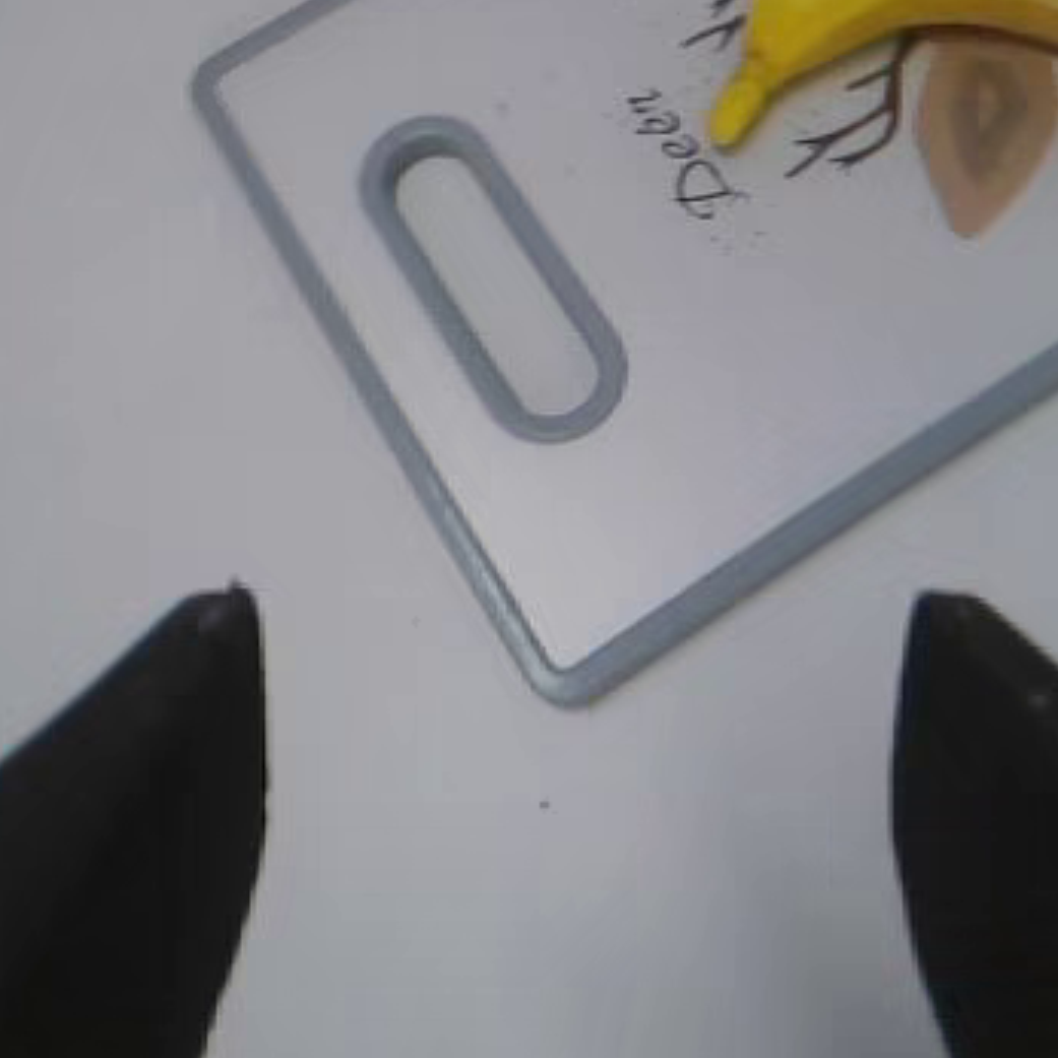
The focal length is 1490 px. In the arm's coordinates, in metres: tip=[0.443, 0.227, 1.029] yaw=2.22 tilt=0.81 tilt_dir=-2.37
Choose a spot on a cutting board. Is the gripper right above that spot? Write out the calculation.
Cutting board: pixel (644, 355)
Going straight down, the gripper lands at: (701, 918)
Offset right in the image ~ -0.009 m
Offset up in the image ~ 0.140 m
Image right, in the arm's axes = (cos(yaw), sin(yaw)) = (cos(2.22), sin(2.22)) = (-0.605, 0.797)
Image up, in the arm's axes = (-sin(yaw), cos(yaw)) = (-0.797, -0.605)
Move = offset right * image right + offset up * image up = -0.009 * (-0.605, 0.797) + 0.140 * (-0.797, -0.605) = (-0.106, -0.092) m
Goal = tip + move = (0.443, 0.227) + (-0.106, -0.092) = (0.337, 0.135) m
Distance to move = sqrt((-0.106)**2 + (-0.092)**2) = 0.140 m
Lined up (within 0.02 m)? 0.140 >= 0.02, so no
